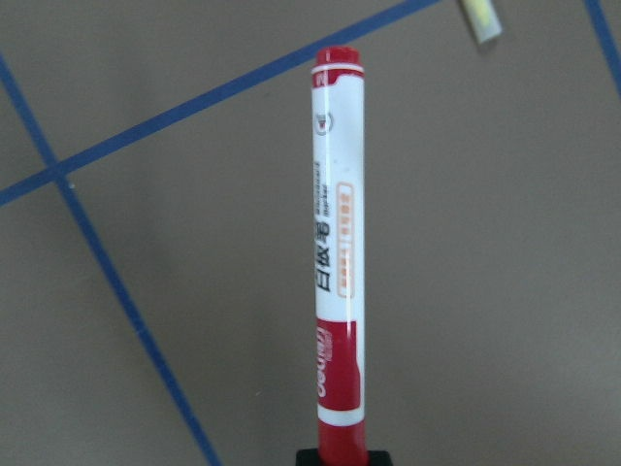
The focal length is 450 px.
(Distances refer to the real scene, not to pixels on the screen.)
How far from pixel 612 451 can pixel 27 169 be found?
0.506 m

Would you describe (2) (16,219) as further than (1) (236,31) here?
Yes

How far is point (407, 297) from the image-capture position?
34.4cm

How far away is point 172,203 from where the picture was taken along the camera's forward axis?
13.21 inches

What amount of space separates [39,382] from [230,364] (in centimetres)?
15.8

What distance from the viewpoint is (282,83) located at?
1.052ft

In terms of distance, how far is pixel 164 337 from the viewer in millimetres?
352

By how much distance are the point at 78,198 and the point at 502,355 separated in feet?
1.129

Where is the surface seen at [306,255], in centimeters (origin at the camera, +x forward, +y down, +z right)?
(33.9, 1.6, -0.3)

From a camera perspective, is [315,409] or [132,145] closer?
[132,145]

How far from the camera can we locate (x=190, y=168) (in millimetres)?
331

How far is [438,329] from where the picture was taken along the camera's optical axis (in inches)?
13.66

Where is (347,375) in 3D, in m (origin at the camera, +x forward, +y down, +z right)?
(0.128, 0.040, 0.011)

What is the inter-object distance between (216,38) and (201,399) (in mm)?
274

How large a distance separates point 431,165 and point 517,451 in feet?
0.789

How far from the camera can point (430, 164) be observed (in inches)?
12.87

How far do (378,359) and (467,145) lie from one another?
175 mm

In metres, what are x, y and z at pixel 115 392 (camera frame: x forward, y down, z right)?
(0.360, 0.126, -0.156)

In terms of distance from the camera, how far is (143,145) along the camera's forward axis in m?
0.329

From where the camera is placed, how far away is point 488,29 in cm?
30.8
